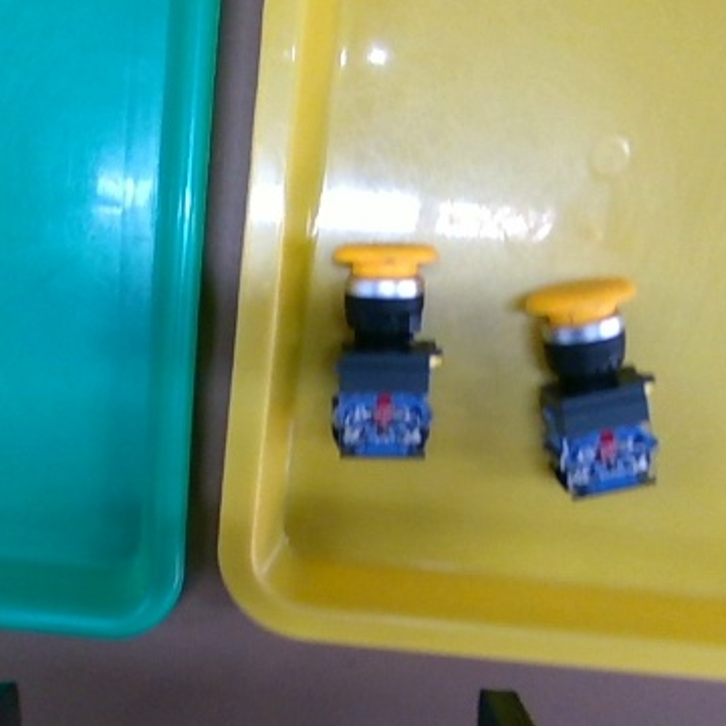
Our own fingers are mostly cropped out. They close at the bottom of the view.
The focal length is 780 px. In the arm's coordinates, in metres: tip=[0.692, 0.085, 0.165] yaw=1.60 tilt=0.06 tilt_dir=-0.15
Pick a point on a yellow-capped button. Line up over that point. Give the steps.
Yellow-capped button: pixel (577, 301)
Going straight down, the gripper lands at: (281, 502)
Gap right in the picture ≈ 0.109 m
Gap up in the picture ≈ 0.081 m
Picture right, in the arm's axes = (cos(yaw), sin(yaw)) = (cos(1.60), sin(1.60)) = (-0.029, 1.000)
Picture up, in the arm's axes = (-sin(yaw), cos(yaw)) = (-1.000, -0.029)
Move = gap right · picture right + gap up · picture up = 0.109 · (-0.029, 1.000) + 0.081 · (-1.000, -0.029) = (-0.084, 0.107) m
New position = tip + move = (0.692, 0.085) + (-0.084, 0.107) = (0.608, 0.192) m
Length of the move = √((-0.084)² + 0.107²) = 0.136 m
Lined up already (within 0.02 m)? 0.136 ≥ 0.02, so no
